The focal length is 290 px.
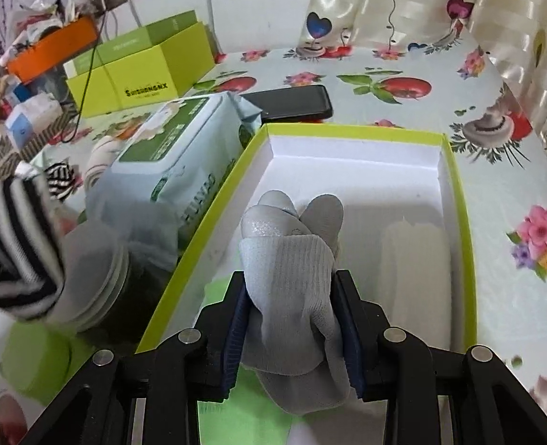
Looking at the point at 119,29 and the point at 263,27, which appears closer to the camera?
the point at 263,27

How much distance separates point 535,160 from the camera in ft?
0.517

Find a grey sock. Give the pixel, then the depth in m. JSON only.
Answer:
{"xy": [290, 251], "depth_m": 0.104}

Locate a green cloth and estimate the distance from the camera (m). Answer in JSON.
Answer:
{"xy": [243, 418], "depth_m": 0.125}

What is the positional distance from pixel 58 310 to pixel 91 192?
102 millimetres

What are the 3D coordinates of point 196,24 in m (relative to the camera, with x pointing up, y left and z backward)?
(0.347, 0.142, -0.422)

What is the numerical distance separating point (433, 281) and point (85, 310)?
17.9 centimetres

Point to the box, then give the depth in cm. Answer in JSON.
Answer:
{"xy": [457, 184], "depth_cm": 15.9}

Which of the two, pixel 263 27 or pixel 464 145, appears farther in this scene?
pixel 263 27

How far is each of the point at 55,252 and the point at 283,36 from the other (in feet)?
1.720

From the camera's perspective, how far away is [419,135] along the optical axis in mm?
201

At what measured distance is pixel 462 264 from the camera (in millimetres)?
130

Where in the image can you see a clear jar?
(93, 279)

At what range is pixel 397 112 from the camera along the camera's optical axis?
28.3 cm

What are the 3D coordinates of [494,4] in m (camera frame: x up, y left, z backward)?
(0.313, -0.318, -0.243)

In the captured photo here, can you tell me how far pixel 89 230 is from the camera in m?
0.157

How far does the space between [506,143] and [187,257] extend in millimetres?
269

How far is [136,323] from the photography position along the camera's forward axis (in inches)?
6.16

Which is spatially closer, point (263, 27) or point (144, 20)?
point (263, 27)

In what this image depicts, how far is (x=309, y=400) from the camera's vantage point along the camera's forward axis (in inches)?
3.97

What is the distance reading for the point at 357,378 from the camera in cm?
7.1
